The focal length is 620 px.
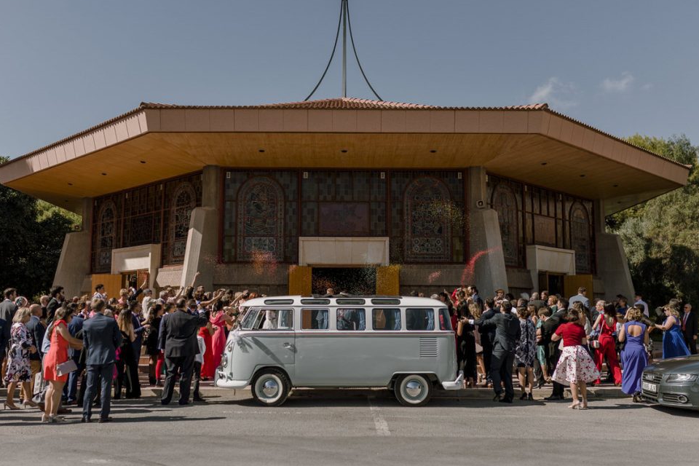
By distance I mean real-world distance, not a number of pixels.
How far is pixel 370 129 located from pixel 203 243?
7.53 m

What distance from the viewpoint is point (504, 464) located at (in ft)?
21.3

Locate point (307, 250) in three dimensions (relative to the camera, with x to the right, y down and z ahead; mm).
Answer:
(-1554, 663, 22914)

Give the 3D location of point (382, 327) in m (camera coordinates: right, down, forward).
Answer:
(0.58, 1.65, 10.81)

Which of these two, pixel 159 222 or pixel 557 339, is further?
pixel 159 222

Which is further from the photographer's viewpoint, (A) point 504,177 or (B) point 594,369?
(A) point 504,177

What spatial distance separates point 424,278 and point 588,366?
40.3ft

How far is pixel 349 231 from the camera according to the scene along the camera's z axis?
76.1 ft

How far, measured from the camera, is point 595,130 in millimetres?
21376

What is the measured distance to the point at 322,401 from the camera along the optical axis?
1148 cm

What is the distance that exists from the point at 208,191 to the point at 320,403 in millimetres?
13687

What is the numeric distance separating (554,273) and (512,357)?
53.9 ft

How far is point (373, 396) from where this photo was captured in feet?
39.5

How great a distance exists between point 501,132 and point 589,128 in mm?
3819

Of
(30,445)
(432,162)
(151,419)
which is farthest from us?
(432,162)

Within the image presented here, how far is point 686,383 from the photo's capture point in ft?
33.1

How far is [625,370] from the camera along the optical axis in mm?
11665

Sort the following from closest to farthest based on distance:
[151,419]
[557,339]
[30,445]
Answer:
[30,445], [151,419], [557,339]

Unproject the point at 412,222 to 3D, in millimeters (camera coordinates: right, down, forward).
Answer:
(2385, -399, 23384)

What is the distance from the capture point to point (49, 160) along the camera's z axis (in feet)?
76.3

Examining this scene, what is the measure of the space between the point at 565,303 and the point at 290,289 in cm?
1191

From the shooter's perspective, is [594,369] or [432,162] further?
[432,162]

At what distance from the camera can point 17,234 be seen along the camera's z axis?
34.6 m
